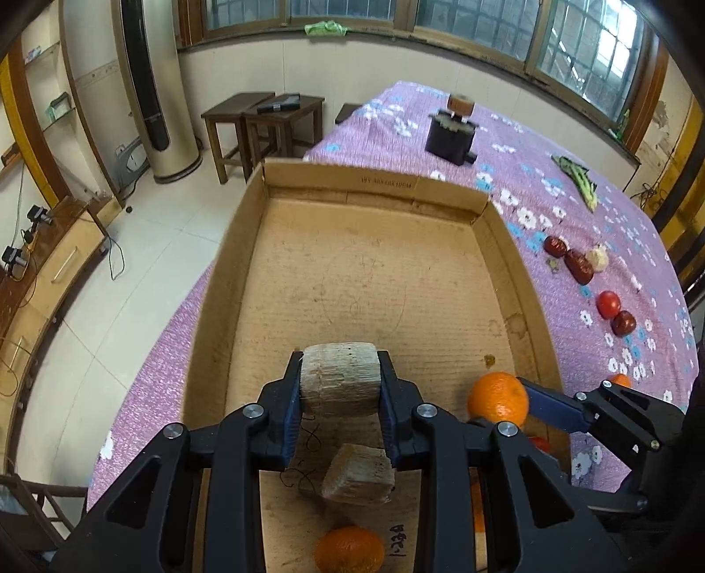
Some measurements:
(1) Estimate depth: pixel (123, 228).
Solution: Roughly 122.9 centimeters from the viewpoint.
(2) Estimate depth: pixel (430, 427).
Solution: Roughly 7.0 centimeters from the viewpoint.
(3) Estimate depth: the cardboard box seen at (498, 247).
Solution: Roughly 20.1 centimeters from the viewpoint.
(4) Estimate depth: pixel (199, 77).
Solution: Roughly 117.1 centimeters from the viewpoint.
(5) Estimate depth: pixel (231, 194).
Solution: Roughly 139.2 centimeters from the viewpoint.
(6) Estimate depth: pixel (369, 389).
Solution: Roughly 9.6 centimeters from the viewpoint.
